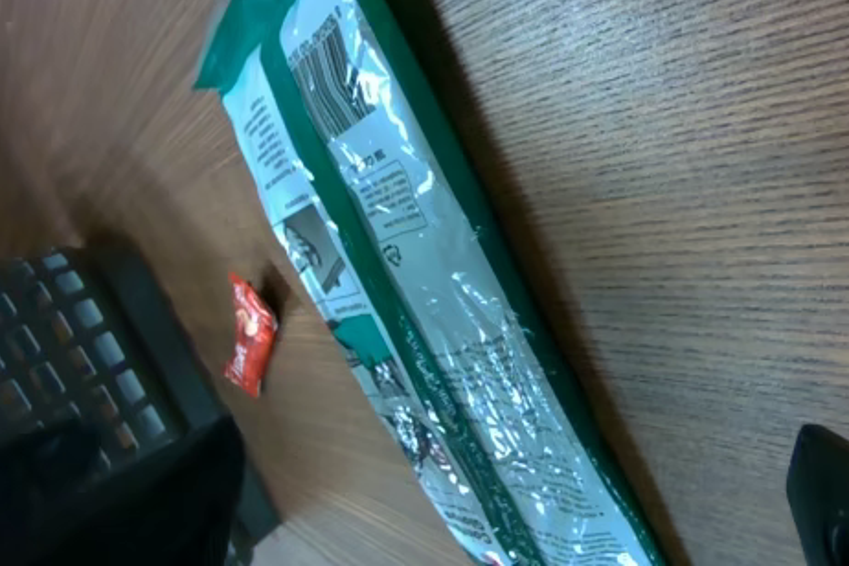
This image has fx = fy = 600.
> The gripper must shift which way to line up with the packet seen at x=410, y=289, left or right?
I'd say left.
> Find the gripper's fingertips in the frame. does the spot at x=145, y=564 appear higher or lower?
The spot at x=145, y=564 is lower in the frame.
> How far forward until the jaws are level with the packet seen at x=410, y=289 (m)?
Close to 0.109 m.
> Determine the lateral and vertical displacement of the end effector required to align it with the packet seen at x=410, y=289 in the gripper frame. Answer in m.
It's 0.037 m to the left and 0.033 m down in the gripper's frame.
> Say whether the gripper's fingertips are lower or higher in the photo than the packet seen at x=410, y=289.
In the photo, the gripper's fingertips appear lower than the packet seen at x=410, y=289.
